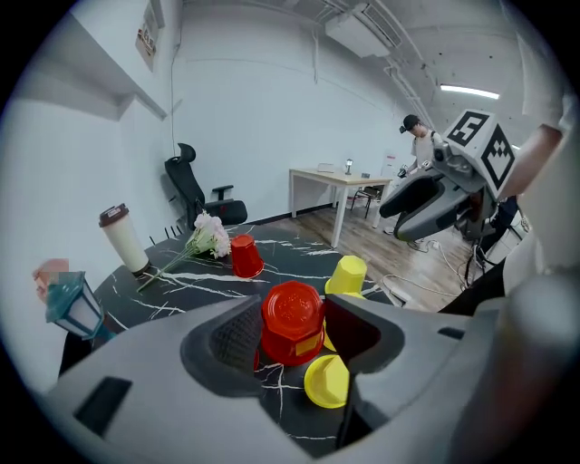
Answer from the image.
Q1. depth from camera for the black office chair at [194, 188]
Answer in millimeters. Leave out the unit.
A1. 1124

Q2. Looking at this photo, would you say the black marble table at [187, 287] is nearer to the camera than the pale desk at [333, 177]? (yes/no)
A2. yes

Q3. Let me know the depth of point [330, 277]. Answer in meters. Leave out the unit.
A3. 0.288

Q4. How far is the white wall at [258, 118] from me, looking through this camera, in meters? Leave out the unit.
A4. 1.299

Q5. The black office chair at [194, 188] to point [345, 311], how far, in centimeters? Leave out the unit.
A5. 150.2

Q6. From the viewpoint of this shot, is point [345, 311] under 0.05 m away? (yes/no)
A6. no

